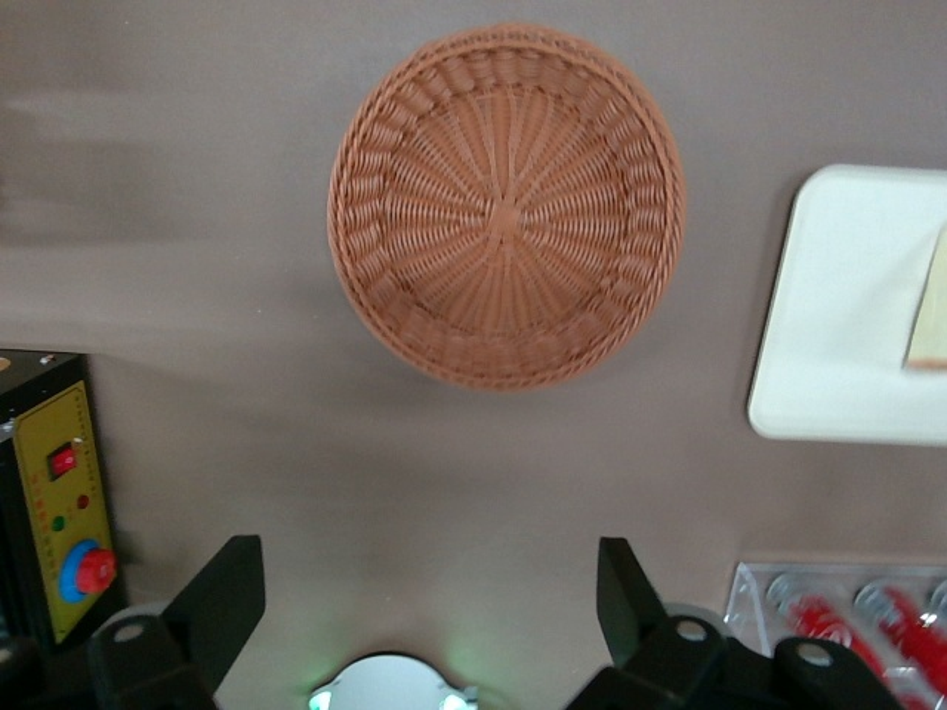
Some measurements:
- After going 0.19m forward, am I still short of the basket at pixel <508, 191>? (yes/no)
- yes
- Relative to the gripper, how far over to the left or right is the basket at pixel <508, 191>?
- Something like 41mm right.
